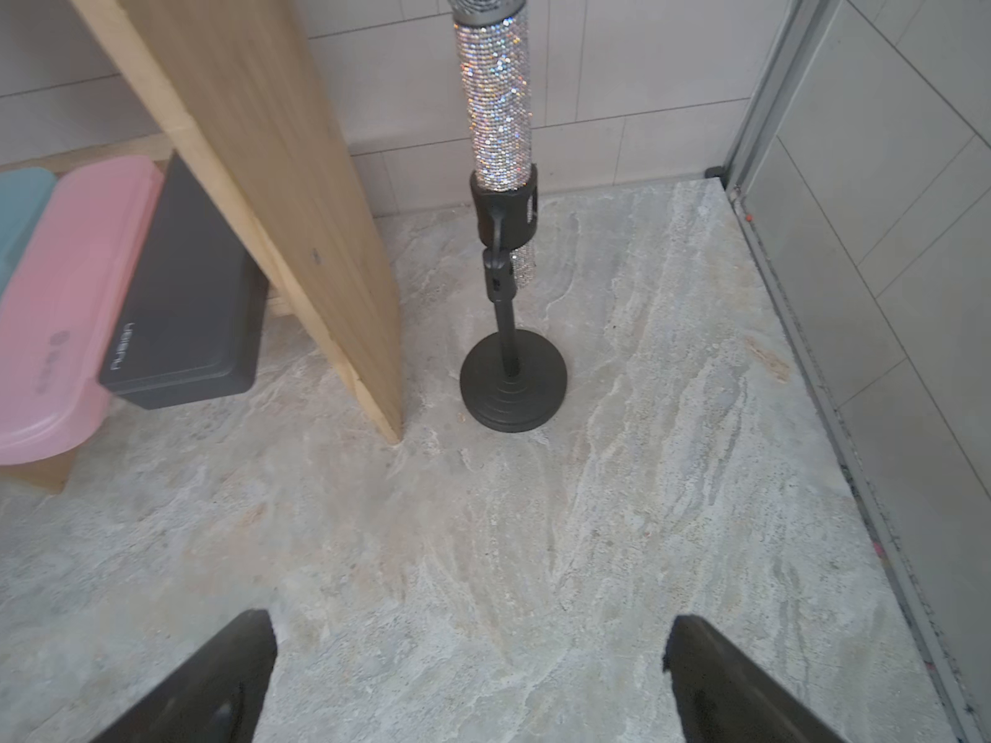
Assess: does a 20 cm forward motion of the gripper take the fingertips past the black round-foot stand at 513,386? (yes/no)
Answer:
no
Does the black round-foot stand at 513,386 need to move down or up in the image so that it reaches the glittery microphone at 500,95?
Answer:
up
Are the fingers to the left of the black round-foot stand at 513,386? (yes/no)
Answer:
yes
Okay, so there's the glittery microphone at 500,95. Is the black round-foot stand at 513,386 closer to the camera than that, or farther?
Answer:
farther
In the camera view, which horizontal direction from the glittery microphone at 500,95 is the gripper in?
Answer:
left
